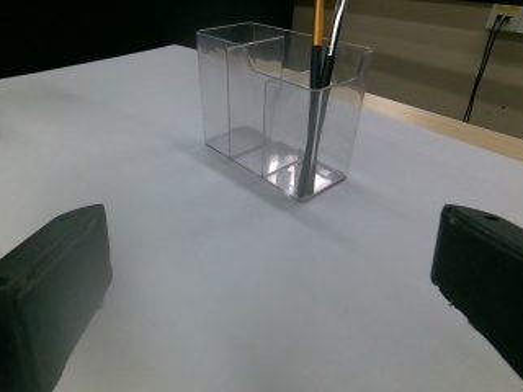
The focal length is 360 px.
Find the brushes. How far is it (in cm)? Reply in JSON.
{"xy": [317, 98], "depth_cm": 21.4}
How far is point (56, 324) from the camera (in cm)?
6.0
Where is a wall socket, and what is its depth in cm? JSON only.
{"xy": [520, 18], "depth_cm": 107.2}
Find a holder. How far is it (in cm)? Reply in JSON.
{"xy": [283, 105], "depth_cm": 23.3}
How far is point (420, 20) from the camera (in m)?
1.282
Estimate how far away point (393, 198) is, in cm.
26.4
